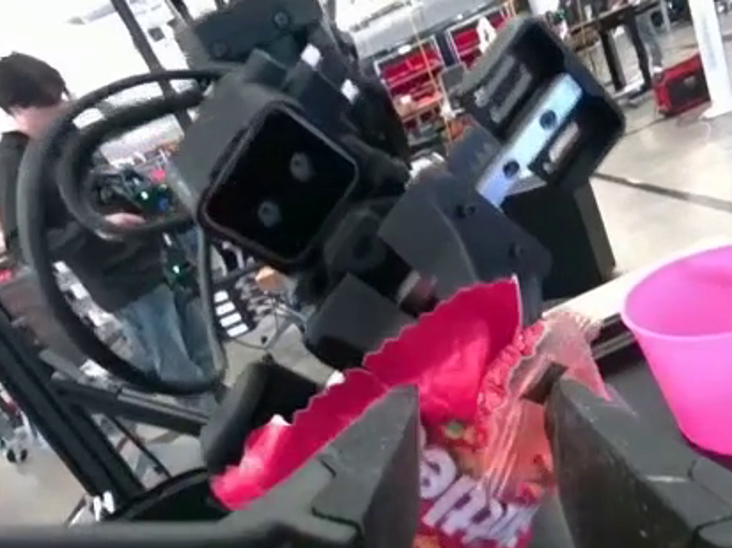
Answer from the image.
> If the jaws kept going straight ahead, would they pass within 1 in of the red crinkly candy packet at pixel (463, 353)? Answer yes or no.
Yes
